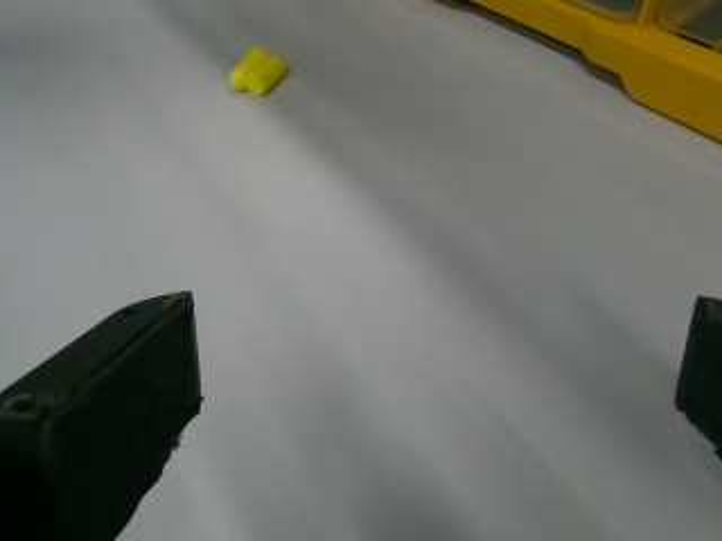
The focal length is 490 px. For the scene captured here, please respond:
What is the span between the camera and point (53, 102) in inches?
11.05

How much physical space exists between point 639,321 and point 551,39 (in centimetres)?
16.3

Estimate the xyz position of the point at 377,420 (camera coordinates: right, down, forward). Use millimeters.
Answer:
(5, 43, 141)

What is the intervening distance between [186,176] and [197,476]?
133mm

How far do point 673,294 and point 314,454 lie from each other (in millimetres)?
119

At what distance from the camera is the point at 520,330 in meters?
0.15

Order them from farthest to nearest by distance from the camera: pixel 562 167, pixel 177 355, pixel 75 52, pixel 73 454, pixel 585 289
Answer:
pixel 75 52 > pixel 562 167 > pixel 585 289 > pixel 177 355 > pixel 73 454

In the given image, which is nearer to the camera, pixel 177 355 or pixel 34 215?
pixel 177 355

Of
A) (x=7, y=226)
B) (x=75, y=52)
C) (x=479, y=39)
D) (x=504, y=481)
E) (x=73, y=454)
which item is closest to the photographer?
(x=73, y=454)

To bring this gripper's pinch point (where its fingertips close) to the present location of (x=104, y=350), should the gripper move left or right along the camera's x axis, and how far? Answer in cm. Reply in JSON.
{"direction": "left", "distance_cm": 5.0}

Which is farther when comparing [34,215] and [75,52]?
[75,52]

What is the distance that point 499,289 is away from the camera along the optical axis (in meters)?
0.16

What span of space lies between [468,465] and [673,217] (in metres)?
0.11

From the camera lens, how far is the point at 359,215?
19.0 cm

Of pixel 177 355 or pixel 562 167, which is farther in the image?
pixel 562 167

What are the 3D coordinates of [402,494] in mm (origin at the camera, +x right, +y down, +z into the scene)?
(11, 59, 128)

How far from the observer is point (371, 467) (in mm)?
134

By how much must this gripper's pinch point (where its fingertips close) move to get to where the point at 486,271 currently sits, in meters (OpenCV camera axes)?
(0.028, -0.006, 0.053)

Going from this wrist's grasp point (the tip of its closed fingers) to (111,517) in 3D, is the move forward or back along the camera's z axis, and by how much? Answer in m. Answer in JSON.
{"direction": "back", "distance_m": 0.045}

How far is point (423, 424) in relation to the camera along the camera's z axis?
5.43 inches

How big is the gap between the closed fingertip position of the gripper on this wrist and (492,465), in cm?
5.2

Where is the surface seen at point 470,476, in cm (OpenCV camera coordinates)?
(2.9, 5.4, 12.8)

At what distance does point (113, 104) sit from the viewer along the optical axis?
0.27 meters

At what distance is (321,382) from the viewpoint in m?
0.15

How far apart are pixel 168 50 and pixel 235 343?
0.21 m

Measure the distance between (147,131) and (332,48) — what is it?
0.11m

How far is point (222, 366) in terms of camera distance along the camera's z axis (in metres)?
0.16
